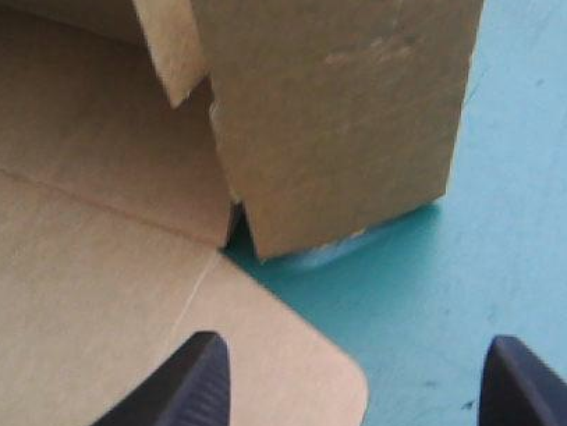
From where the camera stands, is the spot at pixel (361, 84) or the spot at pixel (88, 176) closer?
spot at pixel (361, 84)
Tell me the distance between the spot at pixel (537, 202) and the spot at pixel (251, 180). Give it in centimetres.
15.6
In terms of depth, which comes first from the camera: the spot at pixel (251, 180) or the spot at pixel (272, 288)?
spot at pixel (251, 180)
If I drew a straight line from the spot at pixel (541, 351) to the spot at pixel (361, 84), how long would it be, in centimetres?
15.6
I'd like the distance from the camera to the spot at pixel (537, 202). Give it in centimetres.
34.2
